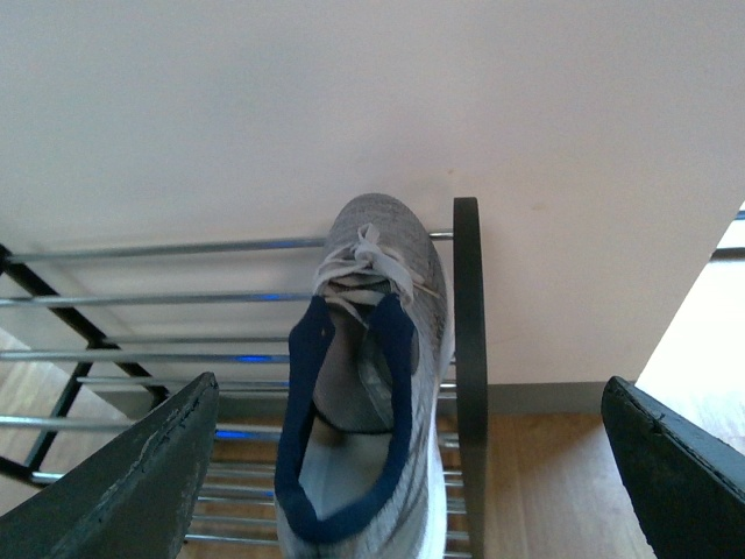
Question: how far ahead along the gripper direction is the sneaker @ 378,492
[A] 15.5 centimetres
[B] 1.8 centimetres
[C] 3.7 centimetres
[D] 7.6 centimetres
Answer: C

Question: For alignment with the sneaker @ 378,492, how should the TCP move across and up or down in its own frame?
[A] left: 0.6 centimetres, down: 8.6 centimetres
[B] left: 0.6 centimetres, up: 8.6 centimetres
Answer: A

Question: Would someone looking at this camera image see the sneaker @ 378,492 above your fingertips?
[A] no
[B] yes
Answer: A

